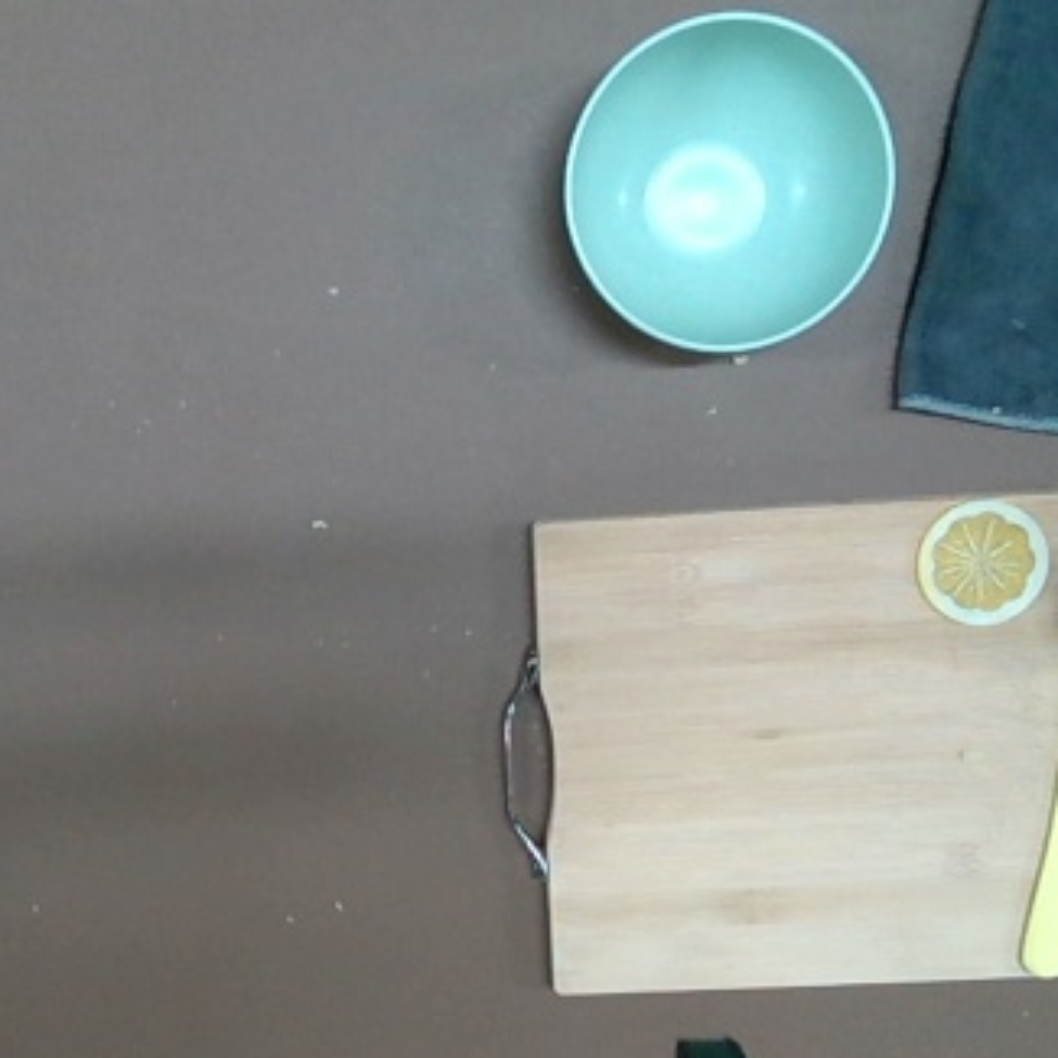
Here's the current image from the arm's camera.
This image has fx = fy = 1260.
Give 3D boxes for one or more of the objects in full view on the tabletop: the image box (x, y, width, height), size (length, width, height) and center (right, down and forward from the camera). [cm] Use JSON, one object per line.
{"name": "teal bowl", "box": [563, 13, 332, 342], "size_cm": [13.4, 13.4, 3.3], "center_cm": [8.3, -14.7, 56.7]}

